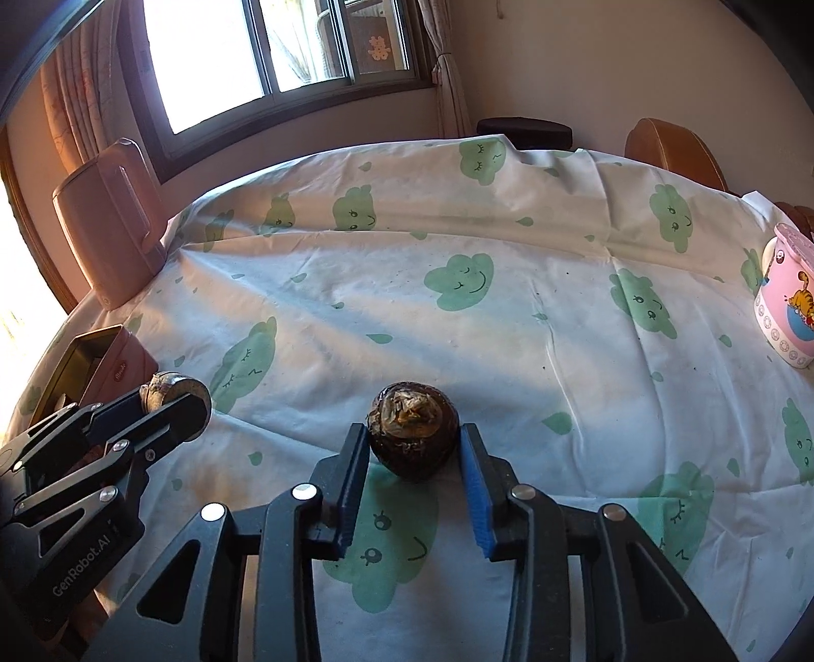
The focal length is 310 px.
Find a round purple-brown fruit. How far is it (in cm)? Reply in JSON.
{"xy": [413, 423], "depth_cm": 11.0}
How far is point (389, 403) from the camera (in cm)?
11.9
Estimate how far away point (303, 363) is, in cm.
16.6
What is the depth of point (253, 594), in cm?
8.9
